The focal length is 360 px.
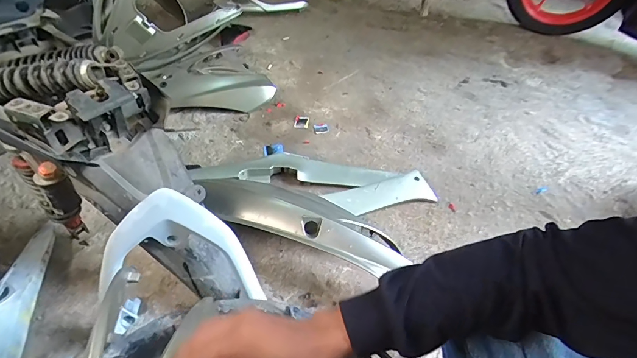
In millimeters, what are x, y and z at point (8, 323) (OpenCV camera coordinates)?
(-562, 262, 654)

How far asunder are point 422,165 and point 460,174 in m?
0.112

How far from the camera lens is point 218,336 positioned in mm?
334

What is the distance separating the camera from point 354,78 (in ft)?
4.570

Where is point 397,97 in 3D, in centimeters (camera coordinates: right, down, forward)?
(29.4, -30.0, 133.3)

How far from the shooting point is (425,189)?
1.003 meters

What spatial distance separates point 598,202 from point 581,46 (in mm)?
1239

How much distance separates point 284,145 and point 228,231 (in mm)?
533

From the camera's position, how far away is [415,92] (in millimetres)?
1376

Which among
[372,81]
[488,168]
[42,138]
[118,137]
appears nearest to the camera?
[42,138]

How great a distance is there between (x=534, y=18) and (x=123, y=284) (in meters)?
2.168

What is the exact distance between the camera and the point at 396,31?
5.486 ft

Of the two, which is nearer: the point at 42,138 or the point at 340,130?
the point at 42,138

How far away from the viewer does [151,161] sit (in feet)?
2.112

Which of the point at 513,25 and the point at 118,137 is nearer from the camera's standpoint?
the point at 118,137

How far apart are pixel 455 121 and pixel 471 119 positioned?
6.7 centimetres

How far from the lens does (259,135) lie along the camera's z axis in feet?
3.873

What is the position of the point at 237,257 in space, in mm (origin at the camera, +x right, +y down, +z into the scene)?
(-147, 144, 658)

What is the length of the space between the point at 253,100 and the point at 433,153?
0.653 meters

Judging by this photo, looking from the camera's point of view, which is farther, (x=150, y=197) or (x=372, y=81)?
(x=372, y=81)

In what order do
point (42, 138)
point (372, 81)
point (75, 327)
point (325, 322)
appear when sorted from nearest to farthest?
point (325, 322), point (42, 138), point (75, 327), point (372, 81)

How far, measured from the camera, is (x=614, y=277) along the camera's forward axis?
0.969 feet

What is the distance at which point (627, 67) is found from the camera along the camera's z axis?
174.1 centimetres
